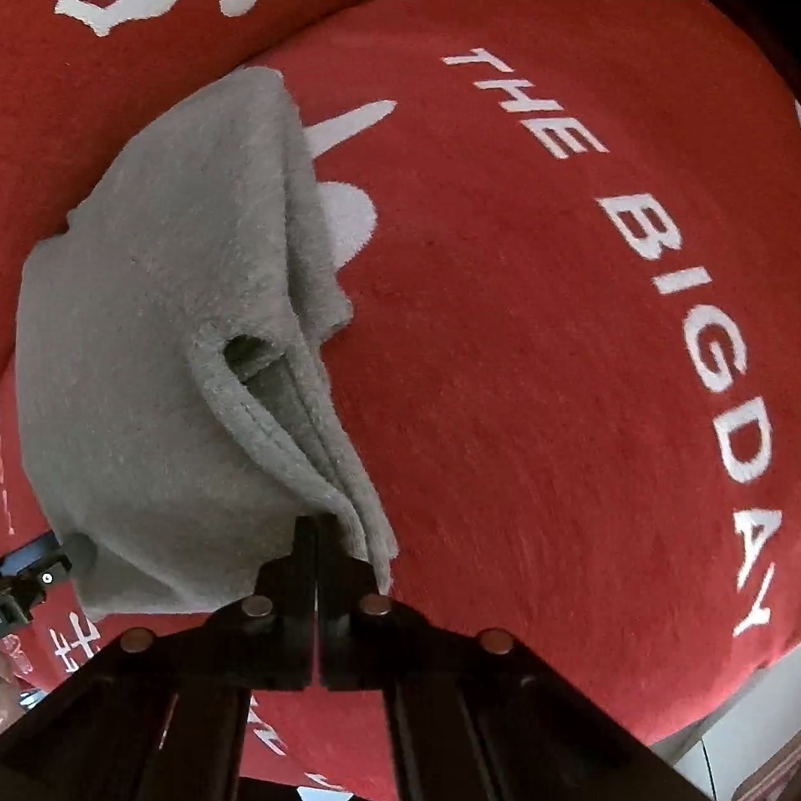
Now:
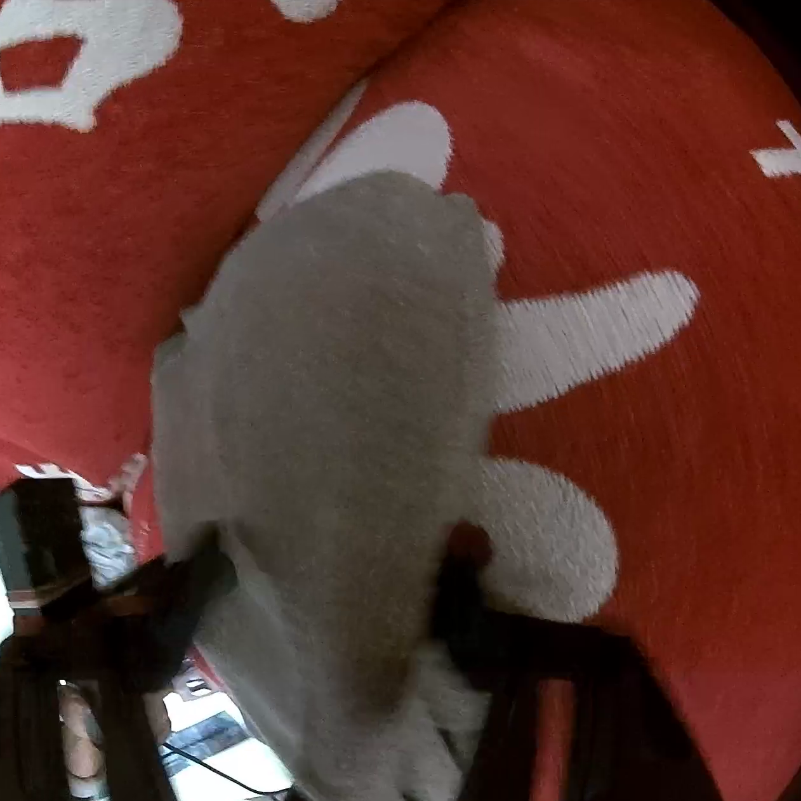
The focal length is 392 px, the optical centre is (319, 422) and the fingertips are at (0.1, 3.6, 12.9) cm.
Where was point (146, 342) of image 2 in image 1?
[35, 227]
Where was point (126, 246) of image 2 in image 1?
[67, 122]
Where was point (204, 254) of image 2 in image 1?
[110, 145]
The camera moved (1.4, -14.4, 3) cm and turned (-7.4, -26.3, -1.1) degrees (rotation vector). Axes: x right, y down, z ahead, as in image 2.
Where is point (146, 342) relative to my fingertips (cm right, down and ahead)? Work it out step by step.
Same point in image 1: (35, 227)
Lens distortion: too large to triangulate
Depth: about 26.1 cm
Right of the camera: about -12.6 cm
Down from the camera: about -5.8 cm
From the fingertips = (right, down, depth) - fingertips = (-12.6, -5.8, 26.1) - (0.1, 3.6, 12.9) = (-12.7, -9.4, 13.2) cm
If I closed now, would that point be between the fingertips? no
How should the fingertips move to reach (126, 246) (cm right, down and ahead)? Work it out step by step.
Same point in image 1: (67, 122)
Lens distortion: too large to triangulate
Depth: about 16.6 cm
Right of the camera: about -9.8 cm
Down from the camera: about -8.9 cm
From the fingertips = (right, down, depth) - fingertips = (-9.8, -8.9, 16.6) - (0.1, 3.6, 12.9) = (-9.9, -12.5, 3.7) cm
If I closed now, would that point be between the fingertips? no
